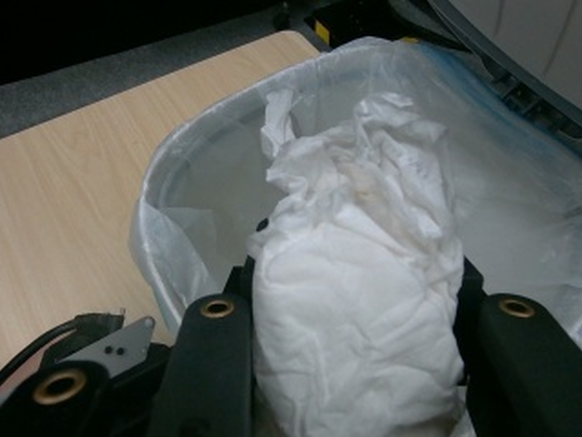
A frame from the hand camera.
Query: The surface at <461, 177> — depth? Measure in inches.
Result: ~10.0 inches
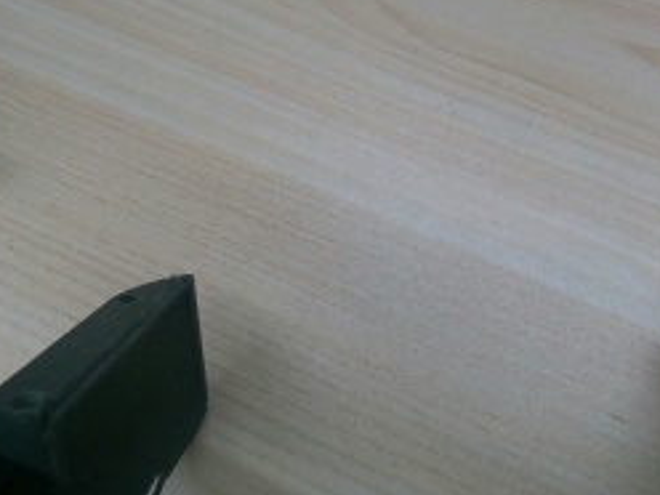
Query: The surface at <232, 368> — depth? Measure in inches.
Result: ~4.1 inches
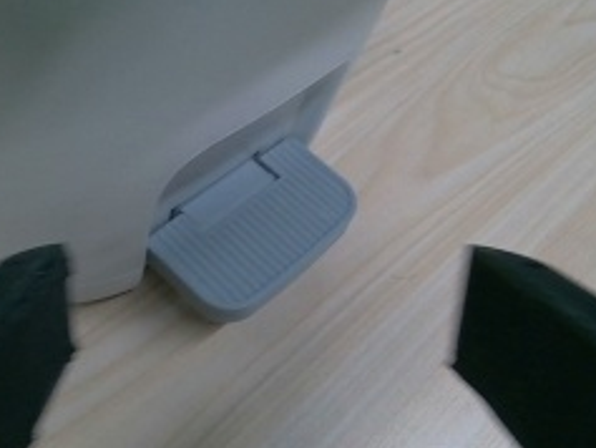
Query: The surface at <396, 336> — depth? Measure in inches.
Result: ~8.0 inches
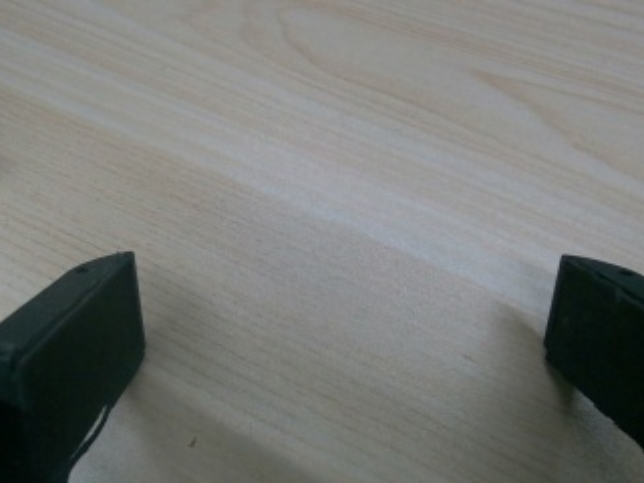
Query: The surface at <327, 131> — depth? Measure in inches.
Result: ~5.0 inches
